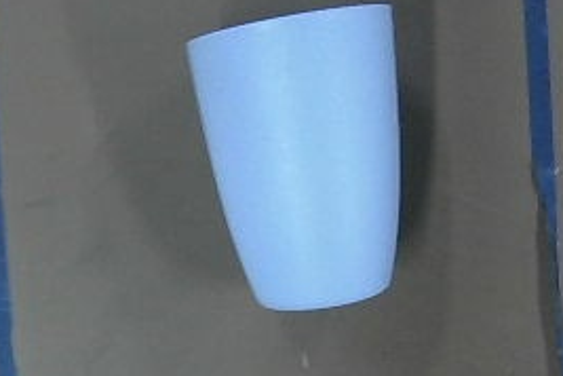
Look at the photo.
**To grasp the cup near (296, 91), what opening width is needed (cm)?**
7.0 cm

